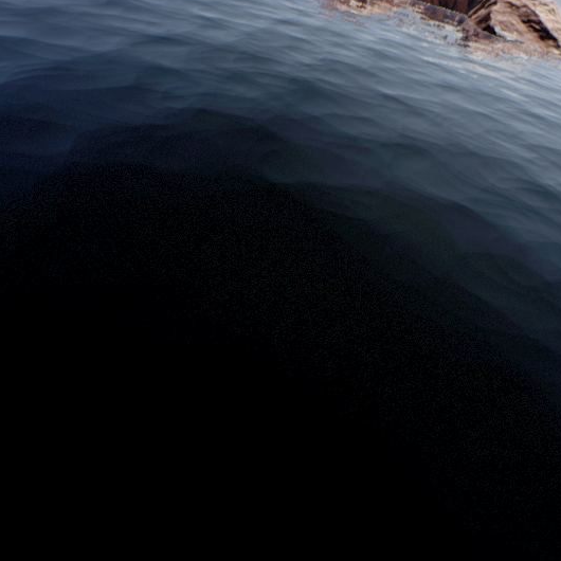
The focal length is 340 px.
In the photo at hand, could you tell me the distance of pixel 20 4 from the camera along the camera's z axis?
23.4 m

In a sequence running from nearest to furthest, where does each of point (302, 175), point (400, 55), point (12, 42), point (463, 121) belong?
point (302, 175) < point (12, 42) < point (463, 121) < point (400, 55)

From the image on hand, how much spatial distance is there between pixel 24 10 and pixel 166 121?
17035 millimetres

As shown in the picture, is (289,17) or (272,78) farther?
(289,17)

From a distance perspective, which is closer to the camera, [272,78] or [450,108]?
[272,78]

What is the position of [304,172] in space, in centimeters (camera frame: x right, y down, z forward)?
(122, -562, 1706)

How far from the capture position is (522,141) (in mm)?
28317

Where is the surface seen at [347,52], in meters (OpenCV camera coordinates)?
(7.34, -25.00, 35.36)

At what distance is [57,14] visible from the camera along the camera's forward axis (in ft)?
78.2

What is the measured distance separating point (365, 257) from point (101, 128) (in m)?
13.5

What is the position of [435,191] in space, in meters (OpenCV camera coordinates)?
(8.82, -5.14, 18.85)

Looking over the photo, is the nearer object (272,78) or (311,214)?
(311,214)

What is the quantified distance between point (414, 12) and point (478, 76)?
47291 millimetres

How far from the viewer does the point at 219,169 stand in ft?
50.9

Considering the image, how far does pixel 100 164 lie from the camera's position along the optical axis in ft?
45.2

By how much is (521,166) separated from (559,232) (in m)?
8.01

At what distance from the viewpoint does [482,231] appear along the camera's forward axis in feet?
56.2

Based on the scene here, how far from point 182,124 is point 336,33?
34355mm

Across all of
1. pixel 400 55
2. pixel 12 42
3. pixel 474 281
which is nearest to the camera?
pixel 474 281

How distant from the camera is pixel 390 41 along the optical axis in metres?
44.3

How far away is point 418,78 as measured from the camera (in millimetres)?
34621

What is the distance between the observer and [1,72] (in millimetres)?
16845

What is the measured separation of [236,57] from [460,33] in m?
67.1
